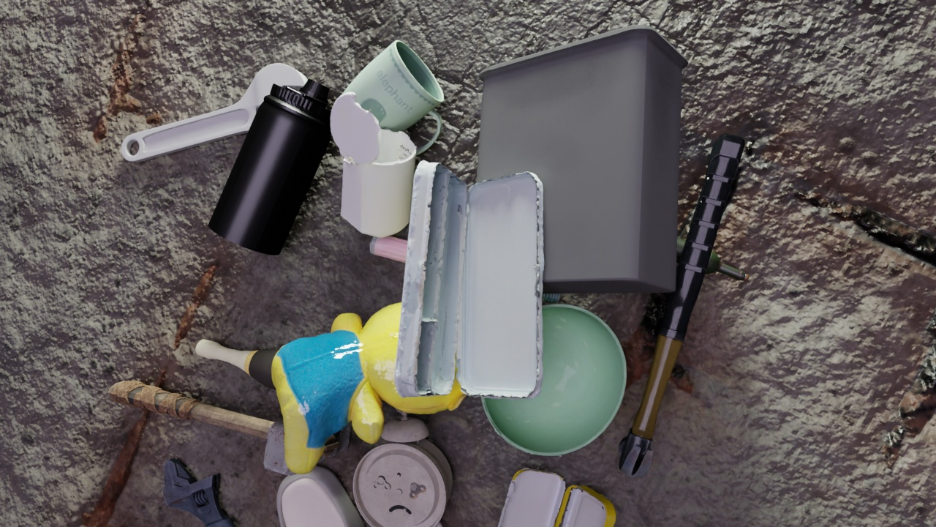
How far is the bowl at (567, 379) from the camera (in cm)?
67.8
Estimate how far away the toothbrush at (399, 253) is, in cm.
74.1
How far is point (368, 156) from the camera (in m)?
0.66
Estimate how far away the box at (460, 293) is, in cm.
59.0
